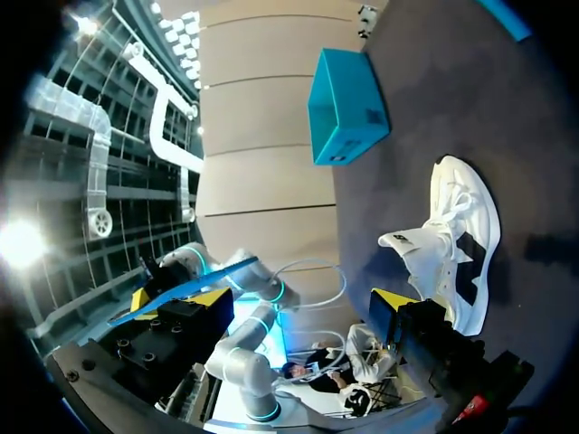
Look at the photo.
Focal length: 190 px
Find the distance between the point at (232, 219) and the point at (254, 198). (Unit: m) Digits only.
0.28
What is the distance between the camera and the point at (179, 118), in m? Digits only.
4.79
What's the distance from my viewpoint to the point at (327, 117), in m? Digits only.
0.73
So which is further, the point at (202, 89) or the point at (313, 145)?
point at (202, 89)
